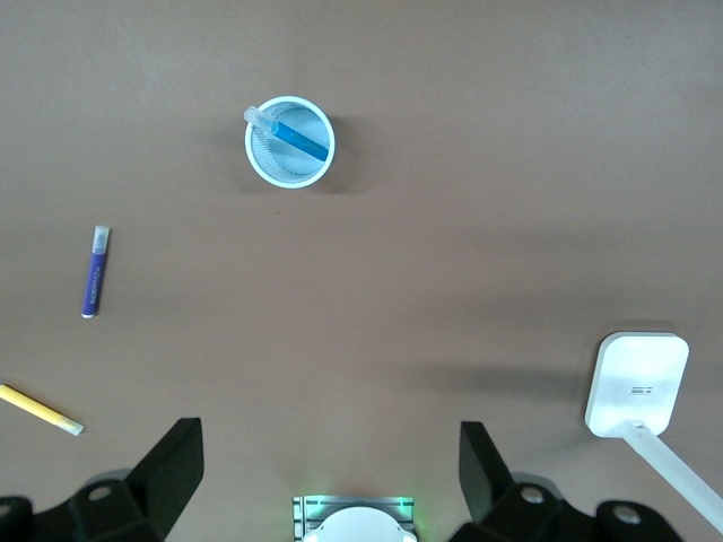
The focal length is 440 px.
Operator: Give a pixel on a blue marker, and its distance along the optical axis in cm. Don't guess: give 'missing' if it isn't shown.
Robot: (296,137), 47 cm
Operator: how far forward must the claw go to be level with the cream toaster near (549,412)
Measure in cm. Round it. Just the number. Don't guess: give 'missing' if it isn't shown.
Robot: missing
